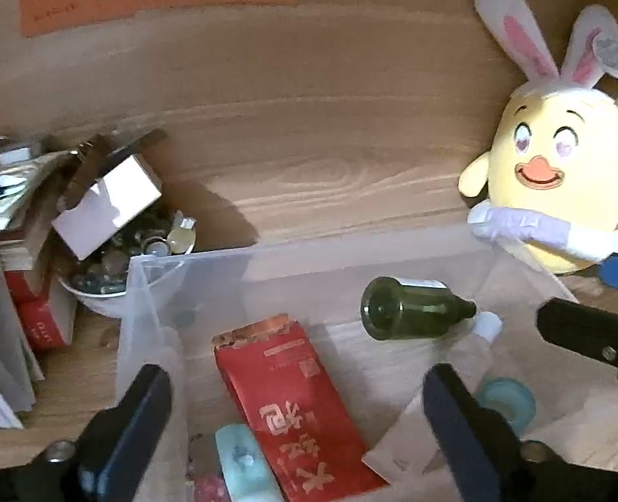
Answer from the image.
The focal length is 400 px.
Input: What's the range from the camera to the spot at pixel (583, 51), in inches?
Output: 11.3 inches
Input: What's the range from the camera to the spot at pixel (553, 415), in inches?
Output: 8.6 inches
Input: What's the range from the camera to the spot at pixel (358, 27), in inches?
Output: 11.4 inches
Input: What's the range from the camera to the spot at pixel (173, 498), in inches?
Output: 6.4 inches
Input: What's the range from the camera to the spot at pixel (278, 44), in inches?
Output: 11.1 inches
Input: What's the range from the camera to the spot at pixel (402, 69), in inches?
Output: 12.8 inches
